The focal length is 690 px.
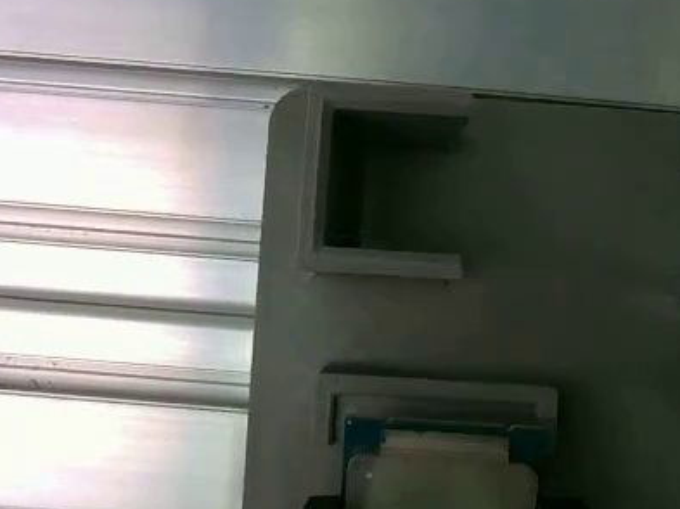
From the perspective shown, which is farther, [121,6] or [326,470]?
[121,6]

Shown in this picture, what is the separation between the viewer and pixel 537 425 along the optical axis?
0.16 m

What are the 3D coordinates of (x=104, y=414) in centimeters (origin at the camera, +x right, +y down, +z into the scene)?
(-6.1, 4.2, 18.4)

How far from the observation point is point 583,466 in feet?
0.56

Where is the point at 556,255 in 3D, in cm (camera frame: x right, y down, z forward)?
(5.5, 0.0, 17.1)

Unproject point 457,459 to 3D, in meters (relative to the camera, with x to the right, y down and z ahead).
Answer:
(0.027, 0.046, 0.153)

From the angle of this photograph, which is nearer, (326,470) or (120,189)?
(326,470)

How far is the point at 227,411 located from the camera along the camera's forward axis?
0.18 meters

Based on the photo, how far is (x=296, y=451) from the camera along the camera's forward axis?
173 mm

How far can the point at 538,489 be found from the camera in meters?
0.15

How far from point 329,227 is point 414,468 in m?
0.06

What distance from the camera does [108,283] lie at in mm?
186

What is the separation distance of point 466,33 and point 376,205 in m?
0.05

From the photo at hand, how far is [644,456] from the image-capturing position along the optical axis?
169 mm

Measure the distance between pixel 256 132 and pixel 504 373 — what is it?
0.293 ft

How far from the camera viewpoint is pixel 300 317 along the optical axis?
175 mm

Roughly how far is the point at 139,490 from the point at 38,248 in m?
0.07

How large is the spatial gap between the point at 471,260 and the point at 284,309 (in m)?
0.05

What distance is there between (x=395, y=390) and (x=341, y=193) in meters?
0.05

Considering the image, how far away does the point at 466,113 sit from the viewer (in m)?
0.14
